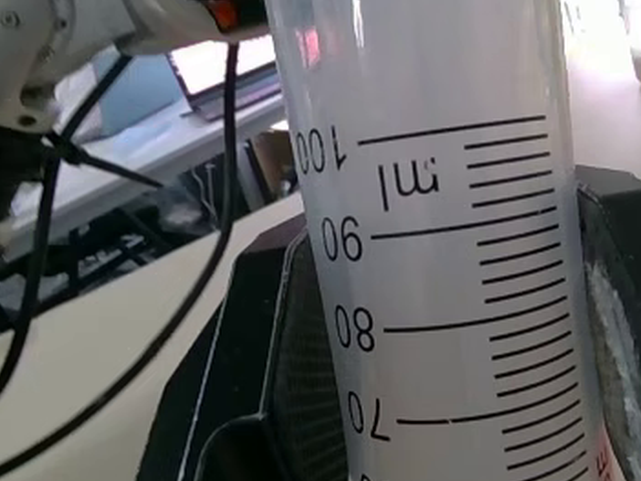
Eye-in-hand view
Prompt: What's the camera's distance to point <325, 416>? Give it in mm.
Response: 79 millimetres

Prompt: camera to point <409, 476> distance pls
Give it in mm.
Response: 82 millimetres

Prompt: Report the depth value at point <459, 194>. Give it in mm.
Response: 74 millimetres

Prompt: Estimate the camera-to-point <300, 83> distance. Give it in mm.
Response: 82 millimetres

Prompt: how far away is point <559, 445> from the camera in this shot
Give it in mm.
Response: 82 millimetres

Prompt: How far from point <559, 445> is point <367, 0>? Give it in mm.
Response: 54 millimetres

